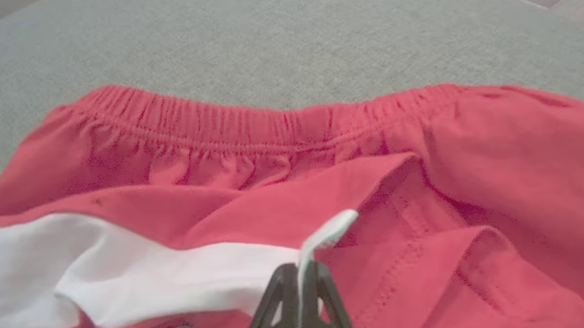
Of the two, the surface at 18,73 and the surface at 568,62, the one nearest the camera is the surface at 568,62.
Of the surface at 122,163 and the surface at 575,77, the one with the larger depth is the surface at 575,77.
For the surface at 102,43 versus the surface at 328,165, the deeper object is the surface at 102,43.
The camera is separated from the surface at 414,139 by 0.14 m.
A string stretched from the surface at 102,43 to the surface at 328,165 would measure 0.23 m.
